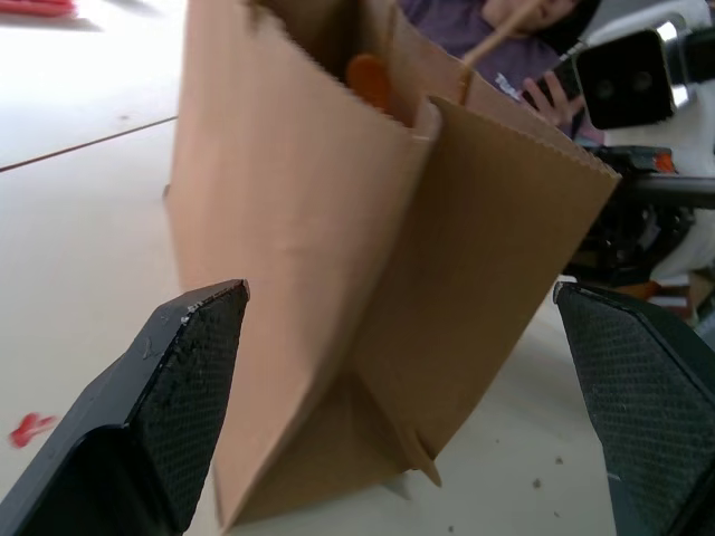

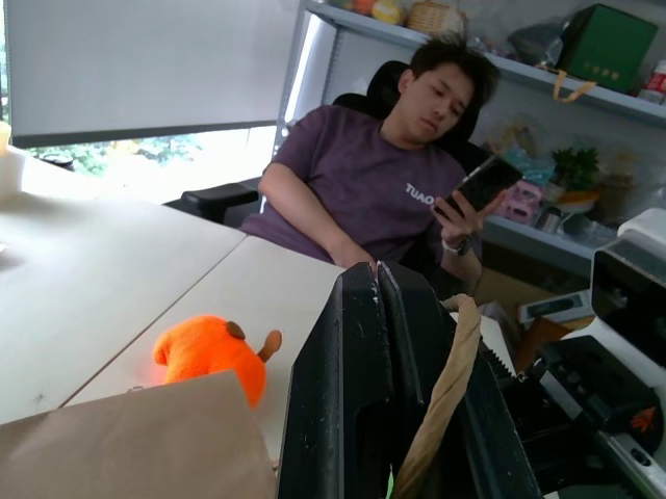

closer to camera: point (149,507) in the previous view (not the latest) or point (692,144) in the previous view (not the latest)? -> Point (149,507) in the previous view (not the latest).
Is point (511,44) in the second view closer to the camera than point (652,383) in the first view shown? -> No.
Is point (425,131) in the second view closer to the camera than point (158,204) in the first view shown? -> No.
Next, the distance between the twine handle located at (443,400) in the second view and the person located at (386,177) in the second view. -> 962 mm.
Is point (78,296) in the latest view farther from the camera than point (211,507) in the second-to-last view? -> Yes.
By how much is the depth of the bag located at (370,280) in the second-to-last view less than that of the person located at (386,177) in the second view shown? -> 897 mm.
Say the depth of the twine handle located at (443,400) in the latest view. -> 56 mm.
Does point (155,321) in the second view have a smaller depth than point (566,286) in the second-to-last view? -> No.
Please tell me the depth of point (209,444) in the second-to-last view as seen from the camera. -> 77 mm.
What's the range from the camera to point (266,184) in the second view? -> 959 mm.
